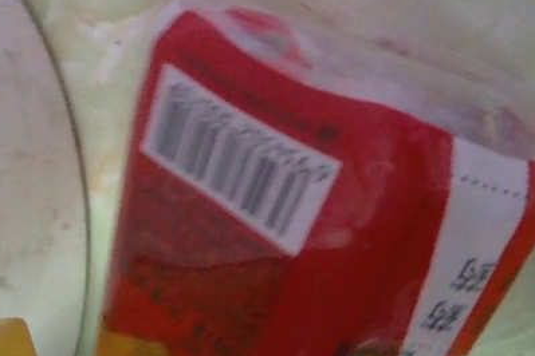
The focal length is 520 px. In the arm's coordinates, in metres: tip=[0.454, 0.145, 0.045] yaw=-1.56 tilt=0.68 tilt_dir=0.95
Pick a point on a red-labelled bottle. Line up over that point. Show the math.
Red-labelled bottle: at (294, 269)
Going straight down, the gripper lands at: (292, 338)
Gap right in the picture ≈ 0.020 m
Gap up in the picture ≈ 0.024 m
Picture right, in the arm's axes = (cos(yaw), sin(yaw)) = (cos(-1.56), sin(-1.56)) = (0.011, -1.000)
Picture up, in the arm's axes = (-sin(yaw), cos(yaw)) = (1.000, 0.011)
Move = gap right · picture right + gap up · picture up = 0.020 · (0.011, -1.000) + 0.024 · (1.000, 0.011) = (0.024, -0.020) m
Goal = tip + move = (0.454, 0.145) + (0.024, -0.020) = (0.478, 0.125) m
Distance to move = √(0.024² + (-0.020)²) = 0.031 m
Lined up before the move (within 0.02 m)? 0.031 ≥ 0.02, so no
